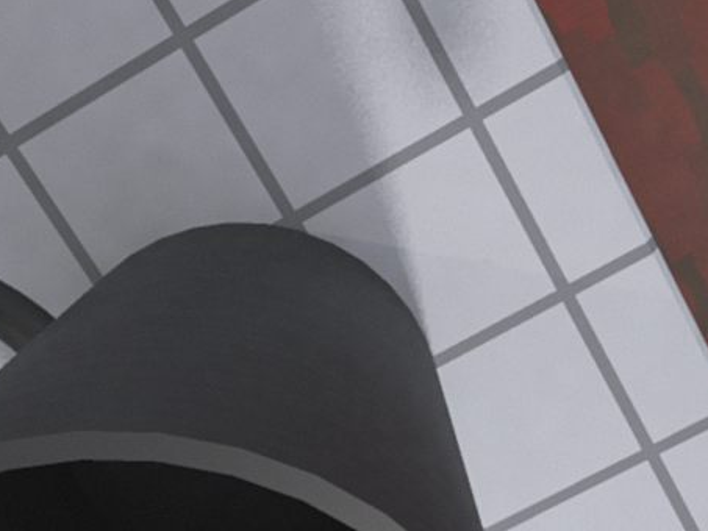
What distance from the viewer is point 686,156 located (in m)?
1.09

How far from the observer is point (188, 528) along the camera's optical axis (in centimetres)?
20.1

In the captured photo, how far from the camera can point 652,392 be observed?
19.8cm

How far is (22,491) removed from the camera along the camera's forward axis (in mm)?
171

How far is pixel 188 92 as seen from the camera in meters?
0.18

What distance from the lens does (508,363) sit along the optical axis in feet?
0.64

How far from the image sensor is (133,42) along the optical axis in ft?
0.59

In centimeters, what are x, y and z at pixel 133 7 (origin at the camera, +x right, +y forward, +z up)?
(-4.6, 17.7, 5.4)

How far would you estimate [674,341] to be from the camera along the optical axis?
0.20 metres

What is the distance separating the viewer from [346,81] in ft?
0.59
